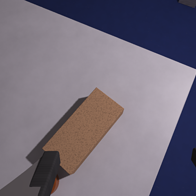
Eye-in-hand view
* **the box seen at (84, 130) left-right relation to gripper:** left
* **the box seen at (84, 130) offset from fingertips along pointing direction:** 221 mm
